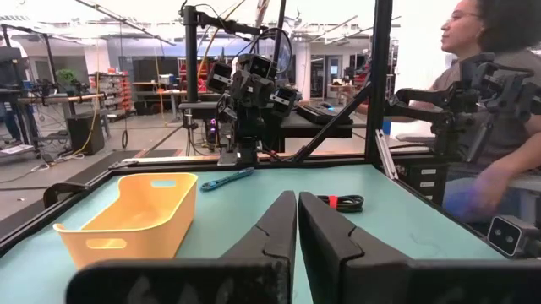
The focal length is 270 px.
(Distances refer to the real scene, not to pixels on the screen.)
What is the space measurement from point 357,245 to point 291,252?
16 millimetres

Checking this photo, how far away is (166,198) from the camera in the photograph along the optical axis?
0.499m

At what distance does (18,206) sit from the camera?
1.954m

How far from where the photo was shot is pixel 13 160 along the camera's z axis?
2.822 metres

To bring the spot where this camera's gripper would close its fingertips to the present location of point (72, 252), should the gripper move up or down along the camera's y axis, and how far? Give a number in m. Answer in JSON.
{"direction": "down", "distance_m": 0.103}

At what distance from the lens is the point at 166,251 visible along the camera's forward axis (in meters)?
0.363

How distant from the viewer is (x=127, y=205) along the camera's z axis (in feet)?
1.522

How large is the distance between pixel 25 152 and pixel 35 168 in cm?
60.6

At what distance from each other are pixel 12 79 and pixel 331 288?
4337 millimetres

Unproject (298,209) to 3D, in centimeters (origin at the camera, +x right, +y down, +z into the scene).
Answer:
(0.9, 1.9, 9.3)

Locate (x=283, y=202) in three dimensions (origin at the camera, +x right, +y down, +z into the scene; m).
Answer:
(0.004, 0.016, 0.094)

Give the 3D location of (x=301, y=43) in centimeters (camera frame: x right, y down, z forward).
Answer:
(39.0, -152.7, 375.1)

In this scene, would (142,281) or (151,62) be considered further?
(151,62)

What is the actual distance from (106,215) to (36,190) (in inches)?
94.82

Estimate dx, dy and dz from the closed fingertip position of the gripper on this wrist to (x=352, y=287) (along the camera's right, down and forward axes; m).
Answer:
(0.006, 0.008, -0.055)

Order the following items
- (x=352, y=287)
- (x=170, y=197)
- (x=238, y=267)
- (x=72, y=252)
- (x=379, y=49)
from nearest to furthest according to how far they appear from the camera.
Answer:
(x=238, y=267) → (x=352, y=287) → (x=72, y=252) → (x=170, y=197) → (x=379, y=49)

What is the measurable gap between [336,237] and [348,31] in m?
4.289

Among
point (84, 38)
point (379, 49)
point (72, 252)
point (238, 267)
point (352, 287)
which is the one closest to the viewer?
point (238, 267)

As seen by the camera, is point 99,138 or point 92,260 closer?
point 92,260

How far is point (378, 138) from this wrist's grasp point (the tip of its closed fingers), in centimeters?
68.4

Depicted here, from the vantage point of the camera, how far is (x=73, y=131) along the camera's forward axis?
3120 mm

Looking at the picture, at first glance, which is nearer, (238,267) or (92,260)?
(238,267)

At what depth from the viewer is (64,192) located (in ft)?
1.814

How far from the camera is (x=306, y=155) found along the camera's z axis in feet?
2.404

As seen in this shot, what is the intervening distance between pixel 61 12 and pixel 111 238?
4.996 metres

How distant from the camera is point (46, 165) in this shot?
266.6cm

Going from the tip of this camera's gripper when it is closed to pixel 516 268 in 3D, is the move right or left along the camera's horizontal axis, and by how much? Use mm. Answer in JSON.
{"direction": "right", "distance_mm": 21}
